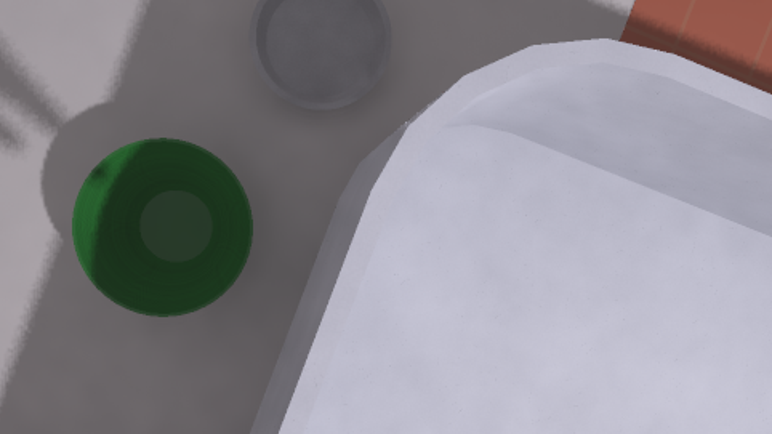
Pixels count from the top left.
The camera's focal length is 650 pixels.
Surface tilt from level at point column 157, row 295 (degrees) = 57 deg
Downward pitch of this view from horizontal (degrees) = 82 deg
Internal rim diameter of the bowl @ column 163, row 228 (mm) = 80 mm
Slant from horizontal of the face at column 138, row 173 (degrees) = 56 deg
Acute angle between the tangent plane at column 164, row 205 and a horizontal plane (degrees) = 0 deg
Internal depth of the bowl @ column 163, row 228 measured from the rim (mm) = 33 mm
